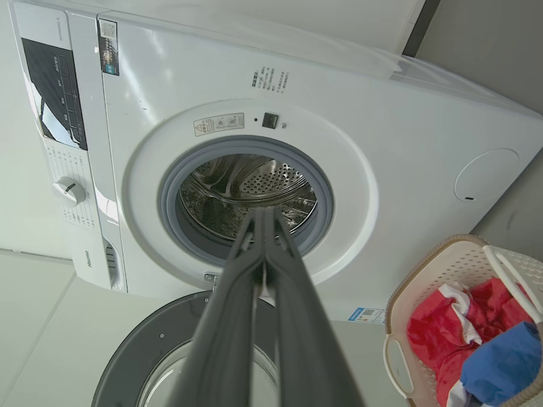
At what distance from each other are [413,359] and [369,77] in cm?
53.5

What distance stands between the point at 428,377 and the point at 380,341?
34.4 centimetres

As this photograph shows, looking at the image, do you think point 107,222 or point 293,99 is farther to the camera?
point 107,222

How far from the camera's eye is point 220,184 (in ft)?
3.068

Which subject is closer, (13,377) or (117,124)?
(117,124)

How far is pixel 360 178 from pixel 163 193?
0.360 meters

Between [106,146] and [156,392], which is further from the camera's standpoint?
[156,392]

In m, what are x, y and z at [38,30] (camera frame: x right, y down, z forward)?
(-0.309, -0.230, 0.341)

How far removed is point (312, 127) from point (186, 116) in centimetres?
19.6

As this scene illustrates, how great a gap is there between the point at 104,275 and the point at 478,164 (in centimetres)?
80.1

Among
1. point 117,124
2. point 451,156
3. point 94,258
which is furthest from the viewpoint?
point 94,258

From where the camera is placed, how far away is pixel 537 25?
524 mm

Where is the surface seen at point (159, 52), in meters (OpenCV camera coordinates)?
(-0.146, -0.197, 0.352)

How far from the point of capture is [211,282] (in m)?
0.683

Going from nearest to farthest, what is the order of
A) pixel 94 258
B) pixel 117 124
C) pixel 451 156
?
1. pixel 117 124
2. pixel 451 156
3. pixel 94 258

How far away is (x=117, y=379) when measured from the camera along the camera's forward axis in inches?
20.90

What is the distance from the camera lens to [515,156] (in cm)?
47.3

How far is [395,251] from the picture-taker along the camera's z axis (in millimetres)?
603

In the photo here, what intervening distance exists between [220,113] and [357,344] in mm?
931

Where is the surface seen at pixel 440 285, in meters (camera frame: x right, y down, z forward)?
(0.334, 0.163, 0.561)

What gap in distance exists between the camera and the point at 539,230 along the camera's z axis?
0.480 m

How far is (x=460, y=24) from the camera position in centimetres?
73.0

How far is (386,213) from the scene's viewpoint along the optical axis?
0.536 m
